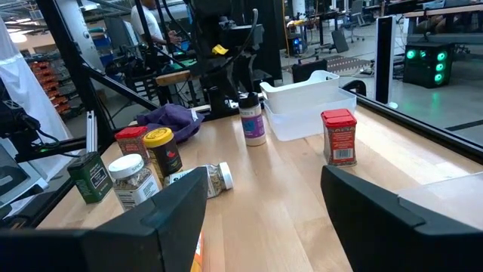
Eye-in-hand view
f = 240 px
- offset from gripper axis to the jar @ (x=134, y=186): left by 16cm and down by 13cm
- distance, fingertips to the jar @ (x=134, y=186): 28cm
